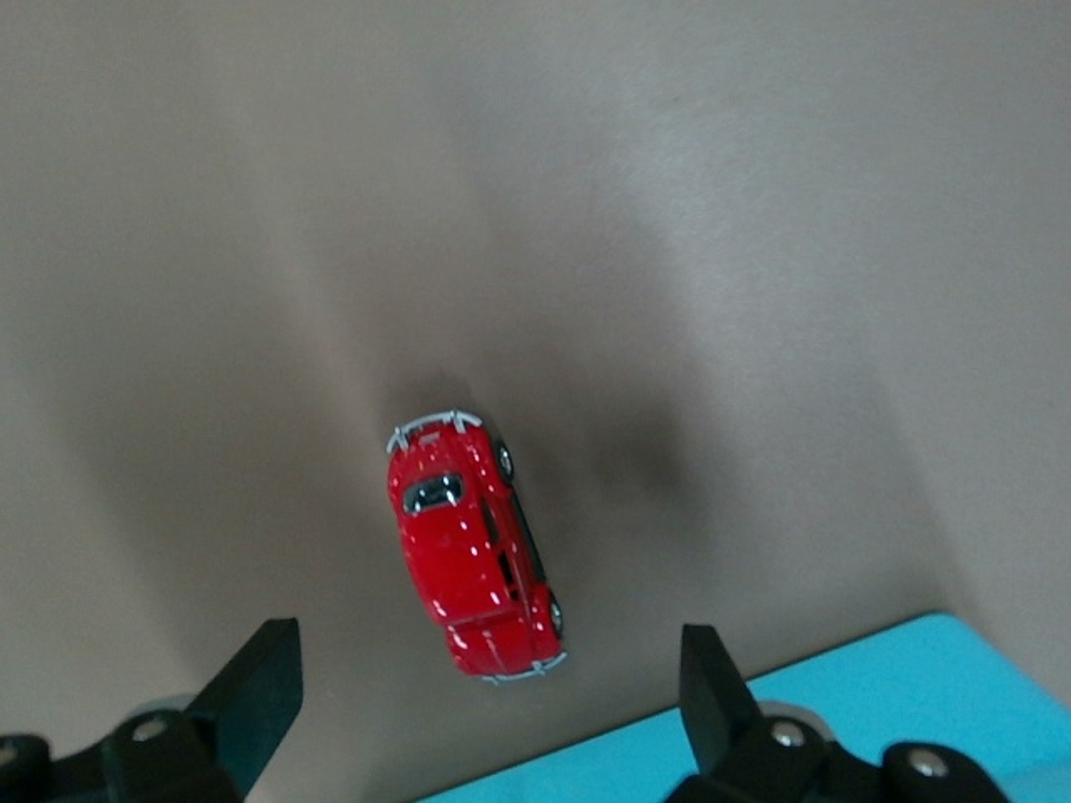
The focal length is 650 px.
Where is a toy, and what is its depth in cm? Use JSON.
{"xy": [474, 542], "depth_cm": 22.6}
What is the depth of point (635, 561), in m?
0.26
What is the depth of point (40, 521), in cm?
29.4
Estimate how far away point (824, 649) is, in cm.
26.4
